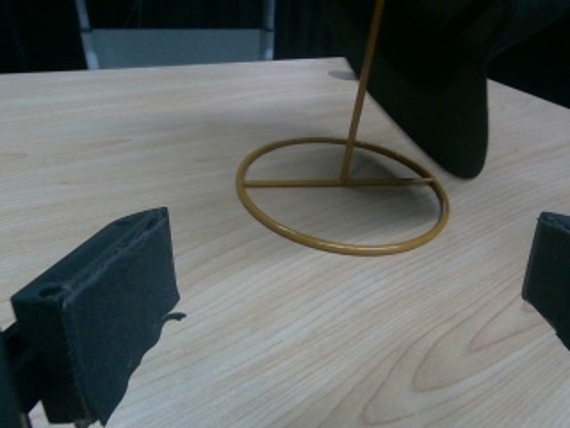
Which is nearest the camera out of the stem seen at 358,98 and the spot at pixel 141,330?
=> spot at pixel 141,330
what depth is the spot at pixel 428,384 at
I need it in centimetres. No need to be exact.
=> 16
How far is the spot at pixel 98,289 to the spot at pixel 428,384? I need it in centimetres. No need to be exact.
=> 15
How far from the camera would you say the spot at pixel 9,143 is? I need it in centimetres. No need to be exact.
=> 31
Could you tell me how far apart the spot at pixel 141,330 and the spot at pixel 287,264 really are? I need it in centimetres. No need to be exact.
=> 14
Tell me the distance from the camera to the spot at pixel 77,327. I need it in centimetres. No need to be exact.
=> 6
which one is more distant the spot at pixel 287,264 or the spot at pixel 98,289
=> spot at pixel 287,264
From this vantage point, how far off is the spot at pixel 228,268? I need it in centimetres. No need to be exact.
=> 21
